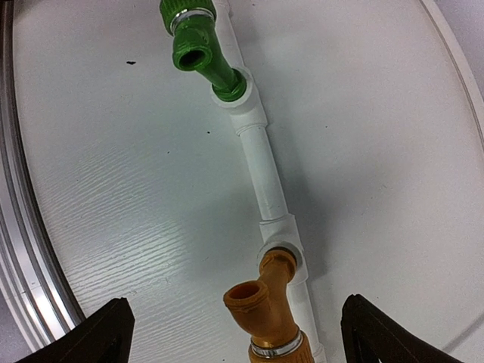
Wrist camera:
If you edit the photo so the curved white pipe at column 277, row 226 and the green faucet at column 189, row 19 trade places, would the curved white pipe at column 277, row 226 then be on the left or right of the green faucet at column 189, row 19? Left
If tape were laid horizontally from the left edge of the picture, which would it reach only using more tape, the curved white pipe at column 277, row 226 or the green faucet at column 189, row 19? The curved white pipe
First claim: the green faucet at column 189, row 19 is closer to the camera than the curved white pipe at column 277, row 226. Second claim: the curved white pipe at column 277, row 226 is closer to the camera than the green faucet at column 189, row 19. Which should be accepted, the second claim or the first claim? The first claim
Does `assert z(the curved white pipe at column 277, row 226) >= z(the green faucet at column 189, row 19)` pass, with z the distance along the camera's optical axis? Yes
